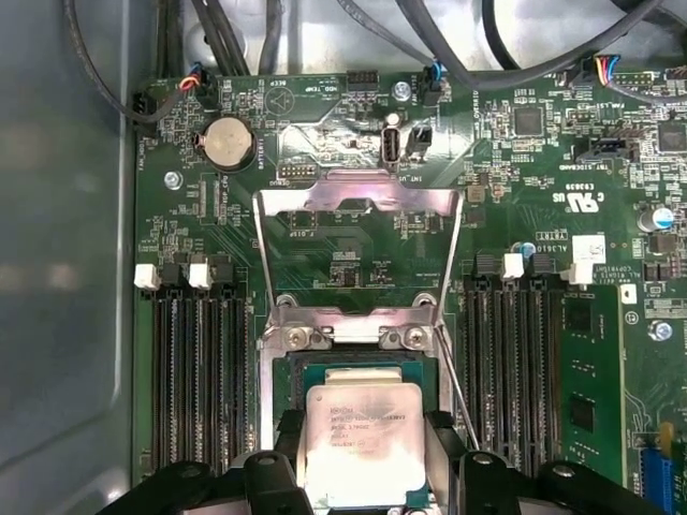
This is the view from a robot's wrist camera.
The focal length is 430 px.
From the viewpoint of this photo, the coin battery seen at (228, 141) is 17 cm away.
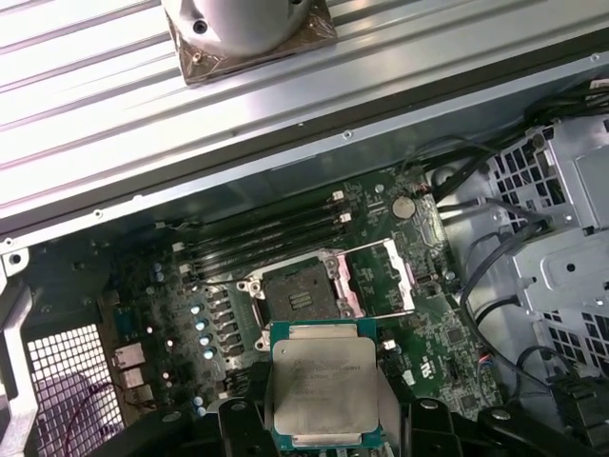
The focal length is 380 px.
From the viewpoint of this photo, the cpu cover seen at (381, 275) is 34 cm away.
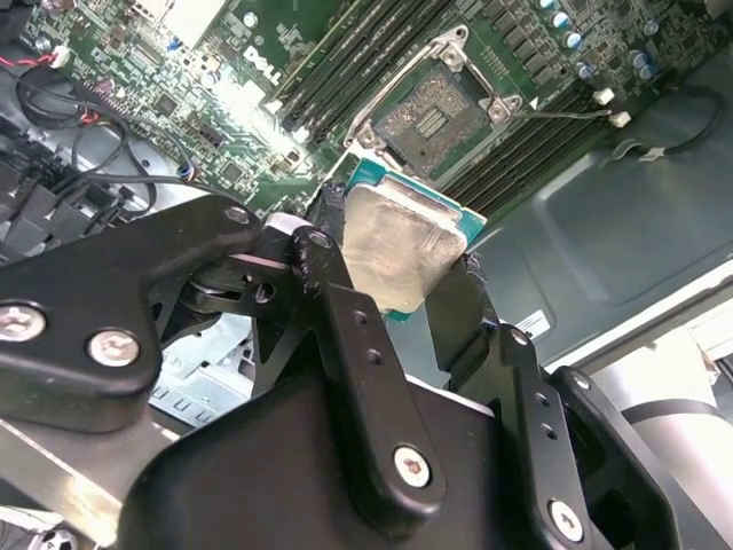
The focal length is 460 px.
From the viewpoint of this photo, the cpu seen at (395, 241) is 15 cm away.
